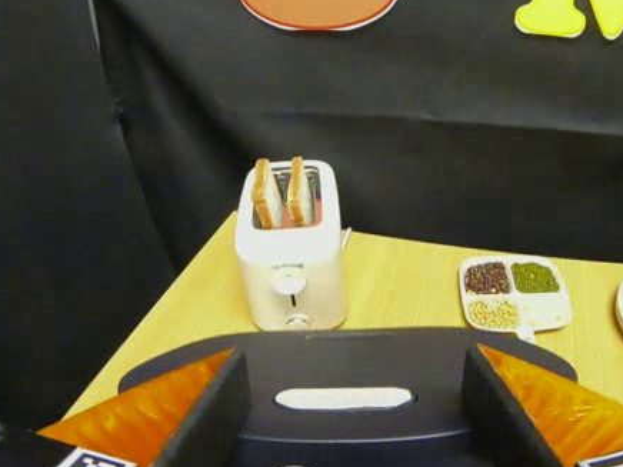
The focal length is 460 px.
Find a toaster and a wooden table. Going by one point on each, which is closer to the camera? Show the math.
Toaster: pixel (290, 252), depth ≈ 45.2 cm
Wooden table: pixel (417, 279), depth ≈ 63.1 cm
Compare the depths: 45.2 < 63.1
Closer: toaster
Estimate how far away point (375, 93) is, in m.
0.717
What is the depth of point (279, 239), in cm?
45.9
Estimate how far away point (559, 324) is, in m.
0.517
